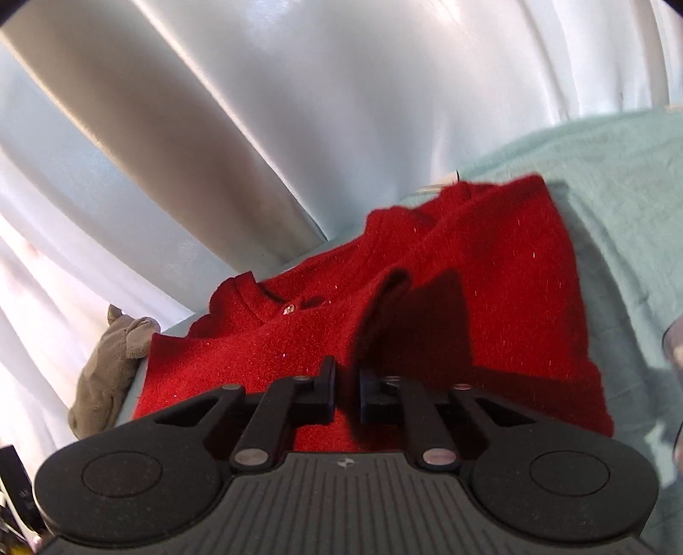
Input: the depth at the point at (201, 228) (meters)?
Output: 0.368
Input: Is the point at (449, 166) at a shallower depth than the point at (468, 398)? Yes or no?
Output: no
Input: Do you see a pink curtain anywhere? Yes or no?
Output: no
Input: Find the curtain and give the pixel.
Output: (341, 106)
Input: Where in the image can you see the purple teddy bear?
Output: not in the image
